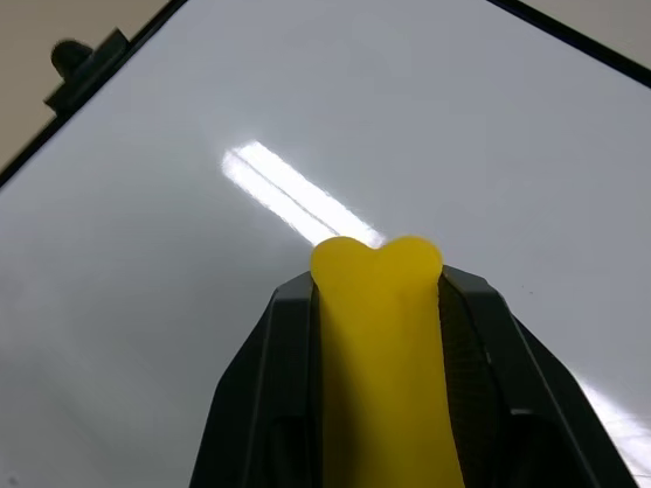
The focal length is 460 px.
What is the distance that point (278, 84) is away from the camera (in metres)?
0.13

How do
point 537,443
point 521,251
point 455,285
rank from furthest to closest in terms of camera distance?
1. point 521,251
2. point 455,285
3. point 537,443

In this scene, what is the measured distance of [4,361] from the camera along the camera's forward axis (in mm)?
120

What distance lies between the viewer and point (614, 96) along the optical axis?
12.2 centimetres

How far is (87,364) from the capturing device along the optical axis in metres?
0.12

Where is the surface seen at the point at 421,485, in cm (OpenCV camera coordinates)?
(1.6, 4.1, 7.7)

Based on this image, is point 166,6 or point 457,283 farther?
point 166,6

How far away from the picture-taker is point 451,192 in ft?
0.39

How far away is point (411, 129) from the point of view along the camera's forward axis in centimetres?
12.6

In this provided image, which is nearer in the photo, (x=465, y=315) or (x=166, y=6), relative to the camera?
(x=465, y=315)

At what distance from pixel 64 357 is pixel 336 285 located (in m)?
0.08

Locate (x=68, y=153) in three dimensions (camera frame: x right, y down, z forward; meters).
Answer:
(-0.074, -0.026, 0.133)

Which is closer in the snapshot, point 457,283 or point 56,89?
point 457,283

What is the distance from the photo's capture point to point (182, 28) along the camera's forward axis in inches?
5.49

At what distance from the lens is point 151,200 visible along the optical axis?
128mm

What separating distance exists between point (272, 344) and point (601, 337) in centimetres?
8.1

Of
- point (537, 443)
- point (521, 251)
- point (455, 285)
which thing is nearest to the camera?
point (537, 443)

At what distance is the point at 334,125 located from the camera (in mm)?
128

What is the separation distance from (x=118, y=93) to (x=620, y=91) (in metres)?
0.14

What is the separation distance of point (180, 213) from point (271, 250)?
0.03 metres

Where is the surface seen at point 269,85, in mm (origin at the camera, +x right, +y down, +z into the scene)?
(-16, -46, 134)

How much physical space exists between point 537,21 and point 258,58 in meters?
0.08

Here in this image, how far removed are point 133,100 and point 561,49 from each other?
12.4cm
